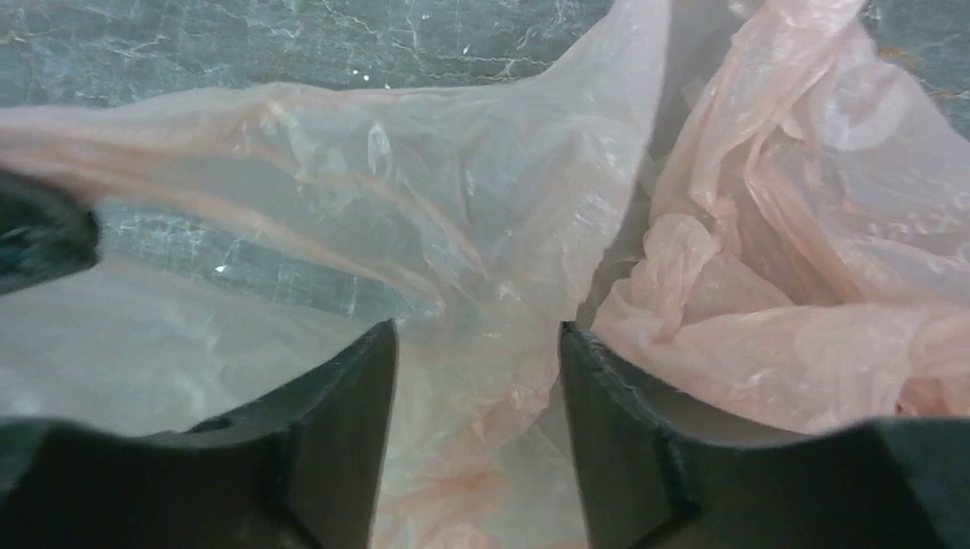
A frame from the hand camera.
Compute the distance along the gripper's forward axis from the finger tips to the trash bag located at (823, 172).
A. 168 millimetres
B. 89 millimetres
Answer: B.
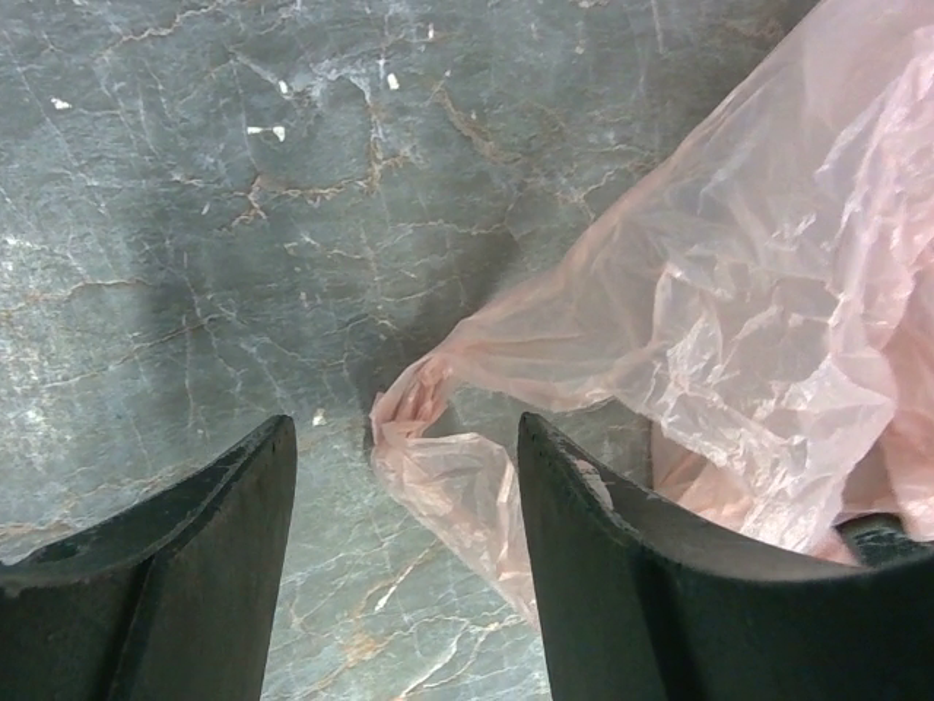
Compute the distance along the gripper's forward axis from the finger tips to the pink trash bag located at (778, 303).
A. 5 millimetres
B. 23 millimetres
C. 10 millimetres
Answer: B.
